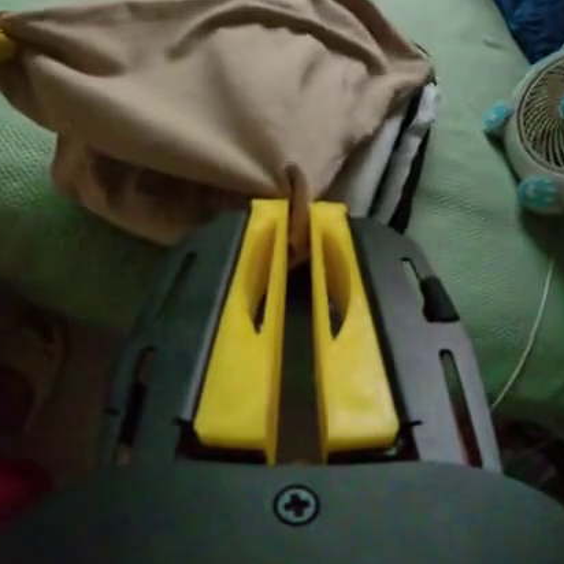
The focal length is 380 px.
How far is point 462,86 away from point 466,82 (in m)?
0.028

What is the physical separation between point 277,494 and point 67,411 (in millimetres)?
797

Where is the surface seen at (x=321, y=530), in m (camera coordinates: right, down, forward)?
(0.005, 0.036, 0.049)

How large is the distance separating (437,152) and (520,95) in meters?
0.207

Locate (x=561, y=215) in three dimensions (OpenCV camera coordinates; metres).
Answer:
(0.473, -0.095, 0.531)

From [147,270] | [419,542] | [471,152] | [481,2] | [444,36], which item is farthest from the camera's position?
[481,2]

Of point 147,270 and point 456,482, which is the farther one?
point 147,270

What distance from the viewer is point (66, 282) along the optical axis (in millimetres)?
388

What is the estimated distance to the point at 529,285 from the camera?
0.460m

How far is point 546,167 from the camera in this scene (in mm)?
454

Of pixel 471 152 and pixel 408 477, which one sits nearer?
pixel 408 477

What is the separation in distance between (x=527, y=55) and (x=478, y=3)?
10.34 inches

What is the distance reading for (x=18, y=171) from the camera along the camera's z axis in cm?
37.2

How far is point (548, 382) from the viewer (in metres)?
0.443

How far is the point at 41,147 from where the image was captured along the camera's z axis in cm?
38.8

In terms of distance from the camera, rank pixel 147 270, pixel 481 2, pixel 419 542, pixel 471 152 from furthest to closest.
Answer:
pixel 481 2
pixel 471 152
pixel 147 270
pixel 419 542

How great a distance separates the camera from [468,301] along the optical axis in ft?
1.408

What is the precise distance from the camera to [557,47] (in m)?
0.707

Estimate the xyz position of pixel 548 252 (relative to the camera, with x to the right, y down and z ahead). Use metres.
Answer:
(0.401, -0.031, 0.490)

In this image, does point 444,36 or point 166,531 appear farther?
point 444,36

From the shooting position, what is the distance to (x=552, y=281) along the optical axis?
0.477 metres

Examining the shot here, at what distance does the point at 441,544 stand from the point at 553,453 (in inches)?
29.64

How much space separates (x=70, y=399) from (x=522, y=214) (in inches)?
34.40
